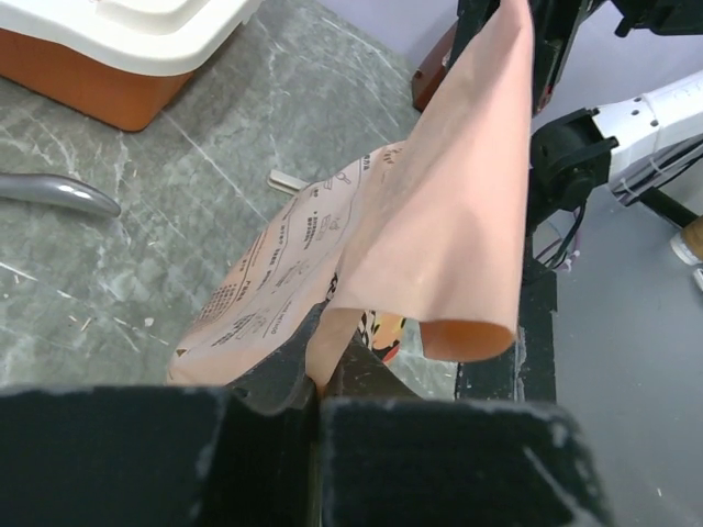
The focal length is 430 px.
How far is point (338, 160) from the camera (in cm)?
48.8
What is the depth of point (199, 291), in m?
0.333
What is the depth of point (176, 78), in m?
0.364
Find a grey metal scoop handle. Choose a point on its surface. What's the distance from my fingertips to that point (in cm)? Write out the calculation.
Where the fingertips would meet: at (332, 317), depth ≈ 14.9 cm
Grey metal scoop handle: at (49, 189), depth ≈ 27.3 cm
Ahead = object depth - fingertip depth = 27.3 - 14.9 = 12.4 cm
Right of the fingertips ≈ -18.7 cm
Down from the fingertips ≈ -6.7 cm
Straight-line distance = sqrt(ahead^2 + right^2 + down^2) = sqrt(12.4^2 + (-18.7)^2 + (-6.7)^2) = 23.4 cm
